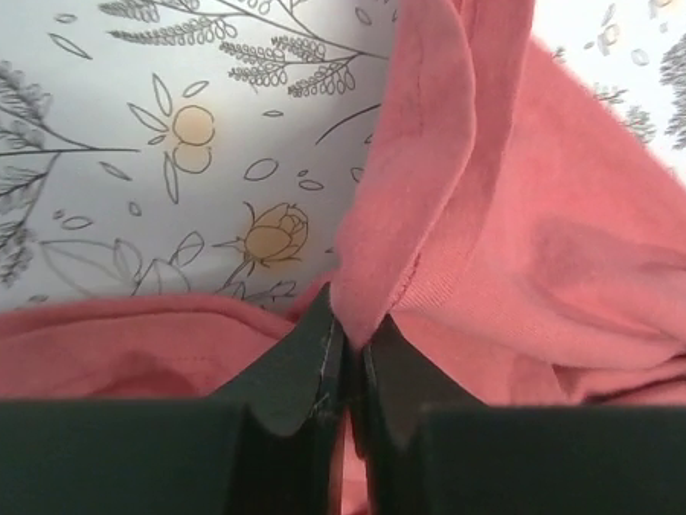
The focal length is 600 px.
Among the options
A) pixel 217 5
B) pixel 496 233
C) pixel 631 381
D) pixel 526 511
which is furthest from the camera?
pixel 631 381

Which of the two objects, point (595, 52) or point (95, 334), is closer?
point (95, 334)

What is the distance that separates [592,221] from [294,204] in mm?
108

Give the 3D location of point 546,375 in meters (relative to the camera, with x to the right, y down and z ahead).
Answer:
(0.074, 0.043, 0.216)

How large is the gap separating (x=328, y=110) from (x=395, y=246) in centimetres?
5.0

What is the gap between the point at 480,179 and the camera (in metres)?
0.166

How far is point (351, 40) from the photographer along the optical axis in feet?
0.525

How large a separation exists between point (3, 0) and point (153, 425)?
131 millimetres

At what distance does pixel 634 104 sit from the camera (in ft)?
0.677

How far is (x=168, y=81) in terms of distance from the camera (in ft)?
0.479

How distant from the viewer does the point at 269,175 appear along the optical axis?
0.164 meters

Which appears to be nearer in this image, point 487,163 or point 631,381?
point 487,163

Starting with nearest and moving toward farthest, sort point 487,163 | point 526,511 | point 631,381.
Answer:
point 526,511, point 487,163, point 631,381

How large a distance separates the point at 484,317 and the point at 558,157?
5.9 cm

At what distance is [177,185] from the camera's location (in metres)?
0.156

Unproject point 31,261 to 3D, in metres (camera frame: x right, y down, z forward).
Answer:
(-0.077, 0.001, 0.148)

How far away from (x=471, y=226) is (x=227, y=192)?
68mm

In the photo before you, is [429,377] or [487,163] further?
[487,163]

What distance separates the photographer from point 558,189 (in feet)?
0.651

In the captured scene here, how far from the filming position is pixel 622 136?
0.200 meters

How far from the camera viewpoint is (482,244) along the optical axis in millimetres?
184

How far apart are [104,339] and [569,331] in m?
0.145

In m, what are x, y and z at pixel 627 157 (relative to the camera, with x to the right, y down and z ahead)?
(0.099, -0.035, 0.203)
